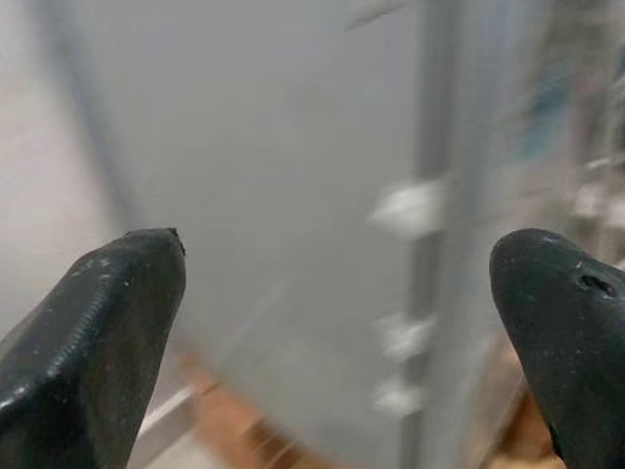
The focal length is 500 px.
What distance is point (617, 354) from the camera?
66 mm

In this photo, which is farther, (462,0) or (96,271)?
(462,0)

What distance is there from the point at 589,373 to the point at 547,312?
0.042 ft

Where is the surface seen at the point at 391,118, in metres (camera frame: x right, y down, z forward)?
(0.045, -0.066, 0.279)

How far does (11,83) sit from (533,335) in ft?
2.071

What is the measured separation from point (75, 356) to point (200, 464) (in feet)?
3.077

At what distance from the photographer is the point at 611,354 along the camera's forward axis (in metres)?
0.067

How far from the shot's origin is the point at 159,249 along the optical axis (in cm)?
8.7

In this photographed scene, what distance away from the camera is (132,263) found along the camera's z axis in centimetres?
7.6

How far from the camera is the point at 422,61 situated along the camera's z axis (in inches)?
9.89

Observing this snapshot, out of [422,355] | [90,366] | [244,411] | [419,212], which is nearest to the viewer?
[90,366]

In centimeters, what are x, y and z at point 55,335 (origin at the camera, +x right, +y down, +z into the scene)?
(-3.2, 1.3, 6.1)

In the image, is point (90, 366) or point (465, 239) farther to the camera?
point (465, 239)

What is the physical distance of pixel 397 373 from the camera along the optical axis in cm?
40.9

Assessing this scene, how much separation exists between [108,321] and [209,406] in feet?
2.689

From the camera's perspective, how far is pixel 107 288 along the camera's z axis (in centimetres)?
6.9

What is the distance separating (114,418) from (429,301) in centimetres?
29.8

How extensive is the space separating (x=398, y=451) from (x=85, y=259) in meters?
0.465

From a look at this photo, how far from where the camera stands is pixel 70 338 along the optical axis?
60 mm

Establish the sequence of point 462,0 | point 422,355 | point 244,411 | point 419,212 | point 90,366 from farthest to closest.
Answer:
point 244,411
point 422,355
point 419,212
point 462,0
point 90,366

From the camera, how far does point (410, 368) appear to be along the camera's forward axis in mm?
395

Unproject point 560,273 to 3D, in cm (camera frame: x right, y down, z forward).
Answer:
(4.0, 0.6, 7.9)
